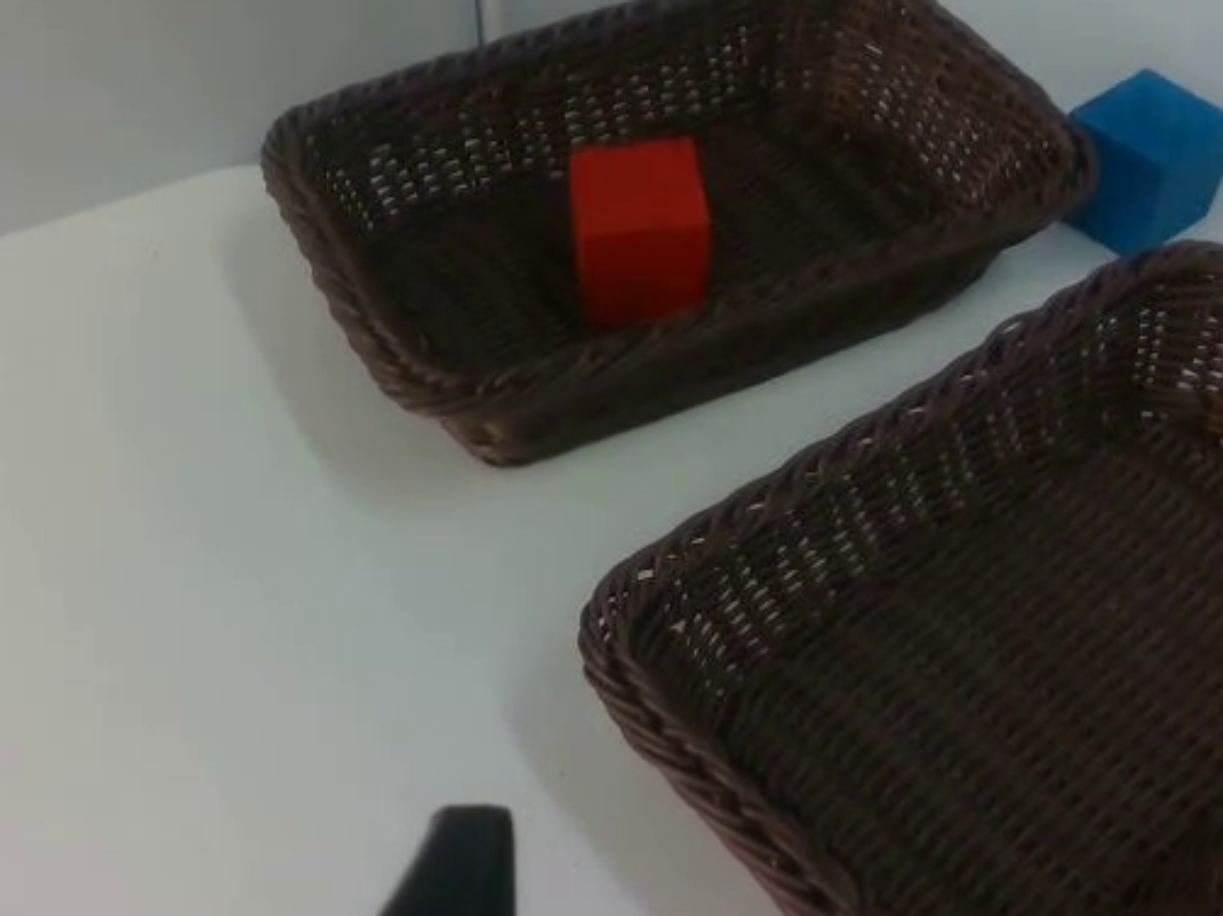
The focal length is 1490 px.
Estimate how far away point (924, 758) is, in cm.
47.3
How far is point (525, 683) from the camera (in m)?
0.513
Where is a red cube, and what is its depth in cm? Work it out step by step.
Pixel: (637, 227)
Edge pixels: (574, 241), (709, 224)
Apparent size = sqrt((709 - 574)^2 + (241 - 224)^2) = 136 px
Real size ≈ 5.1 cm
Distance from the camera = focal length * real size / apparent size = 1490 * 5.1 / 136 = 55.9 cm
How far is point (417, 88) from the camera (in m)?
0.618
